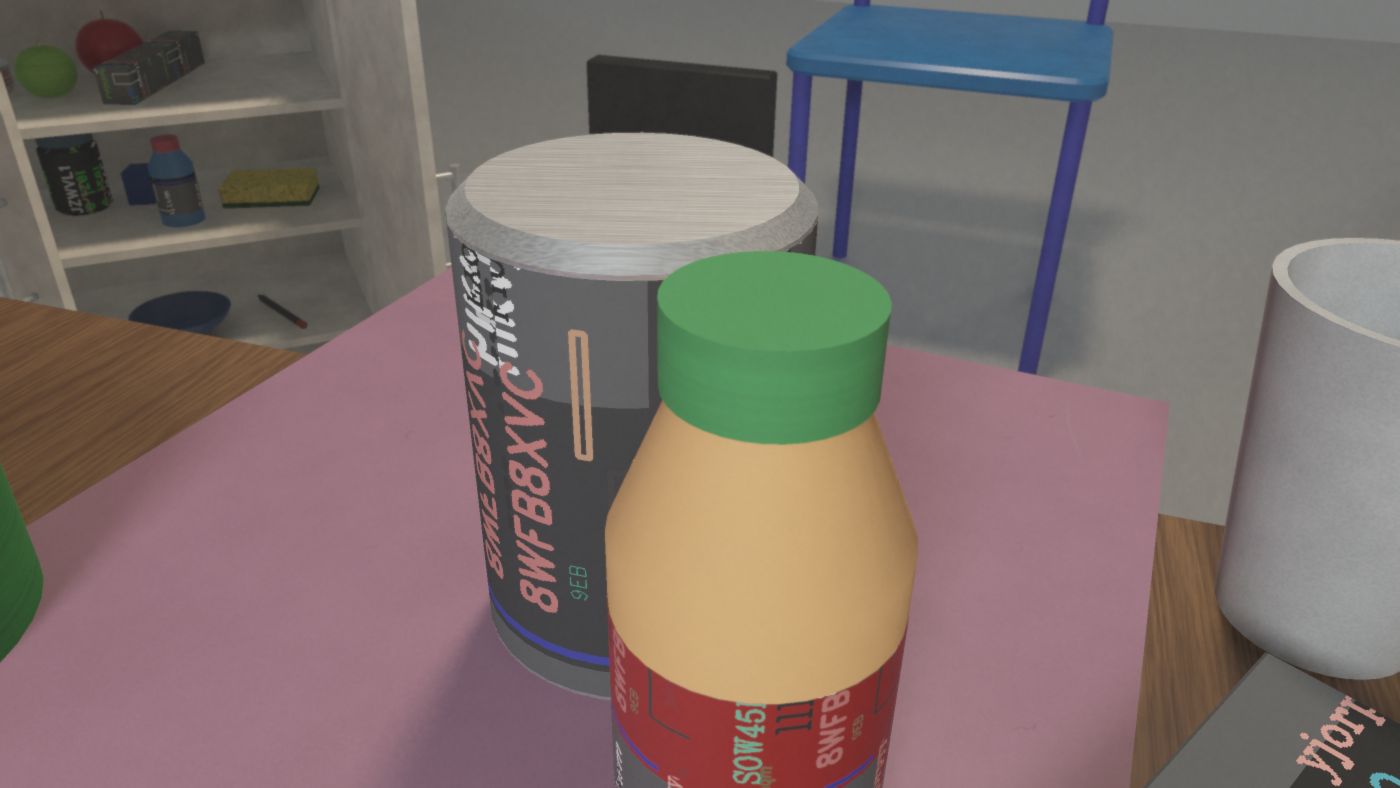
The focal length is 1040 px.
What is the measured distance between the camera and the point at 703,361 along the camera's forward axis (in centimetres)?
12.5

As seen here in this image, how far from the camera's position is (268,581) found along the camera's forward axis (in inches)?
10.53

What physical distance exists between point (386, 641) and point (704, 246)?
13.3cm

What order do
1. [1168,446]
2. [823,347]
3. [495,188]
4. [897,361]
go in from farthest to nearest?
[1168,446], [897,361], [495,188], [823,347]

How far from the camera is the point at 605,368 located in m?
0.19

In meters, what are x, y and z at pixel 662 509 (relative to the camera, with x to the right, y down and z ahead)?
(-0.005, 0.015, 0.137)

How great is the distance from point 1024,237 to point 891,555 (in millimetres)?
2093

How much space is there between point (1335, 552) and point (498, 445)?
18.2 cm

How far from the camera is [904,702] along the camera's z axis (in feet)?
0.77

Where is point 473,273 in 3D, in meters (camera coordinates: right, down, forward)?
(-0.042, -0.022, 0.191)

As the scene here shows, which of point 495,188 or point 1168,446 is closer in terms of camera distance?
point 495,188

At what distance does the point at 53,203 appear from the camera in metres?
1.29

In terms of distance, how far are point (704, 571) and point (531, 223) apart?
81 mm

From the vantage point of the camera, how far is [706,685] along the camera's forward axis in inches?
5.50

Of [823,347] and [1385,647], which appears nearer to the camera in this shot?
[823,347]

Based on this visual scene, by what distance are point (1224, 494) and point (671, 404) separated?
1400 mm

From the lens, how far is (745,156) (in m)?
0.22

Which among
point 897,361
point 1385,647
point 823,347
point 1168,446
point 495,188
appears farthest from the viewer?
point 1168,446

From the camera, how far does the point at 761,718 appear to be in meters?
0.14

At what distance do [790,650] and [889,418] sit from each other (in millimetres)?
214

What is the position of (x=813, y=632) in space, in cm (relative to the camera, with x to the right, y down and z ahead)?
(1.5, 3.1, 13.4)

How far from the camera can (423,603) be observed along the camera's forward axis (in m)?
0.26
